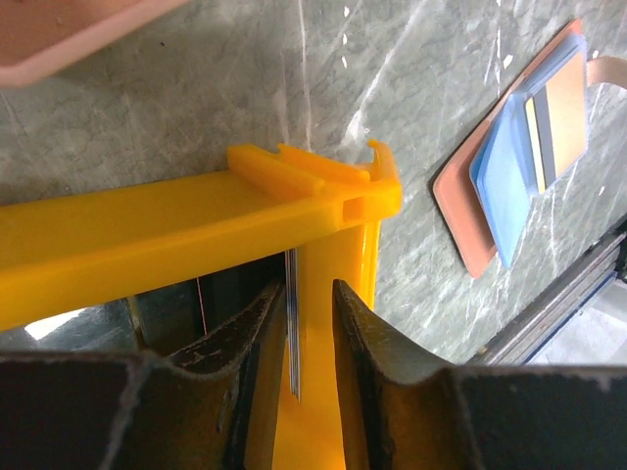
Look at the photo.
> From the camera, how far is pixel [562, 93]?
251 millimeters
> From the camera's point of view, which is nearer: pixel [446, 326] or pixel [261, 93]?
pixel [261, 93]
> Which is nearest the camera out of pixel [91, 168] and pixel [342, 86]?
pixel [91, 168]
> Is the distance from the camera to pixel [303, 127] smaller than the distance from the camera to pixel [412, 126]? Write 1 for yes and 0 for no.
1
